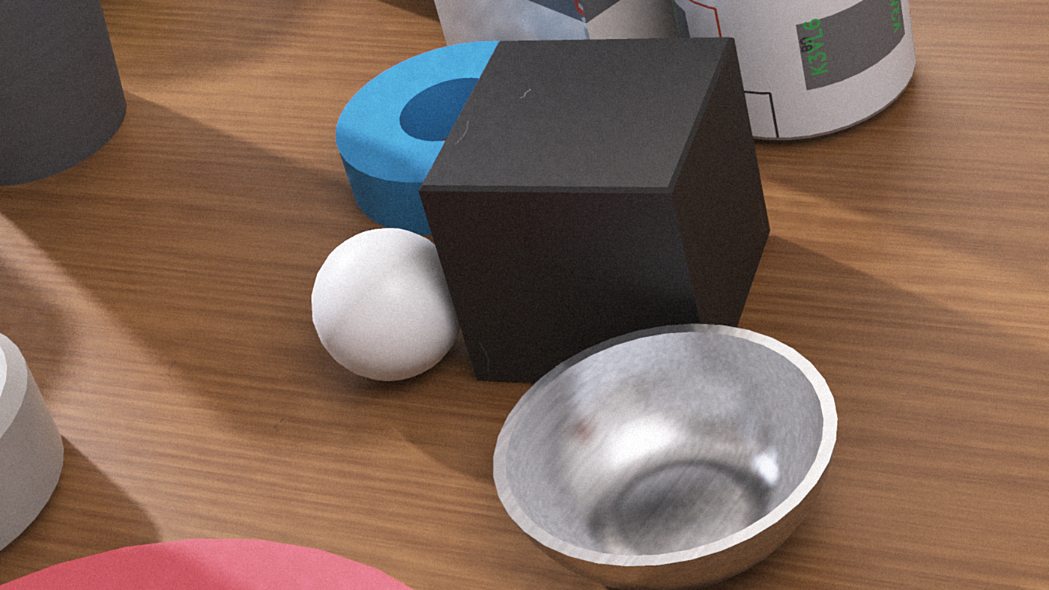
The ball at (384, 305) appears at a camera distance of 54 cm.
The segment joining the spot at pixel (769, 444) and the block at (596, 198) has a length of 7 cm.
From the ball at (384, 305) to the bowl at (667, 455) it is 8 cm.
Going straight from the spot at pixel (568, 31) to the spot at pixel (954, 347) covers 16 cm.
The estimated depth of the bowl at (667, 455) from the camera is 52 cm.
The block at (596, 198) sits 51 cm from the camera.
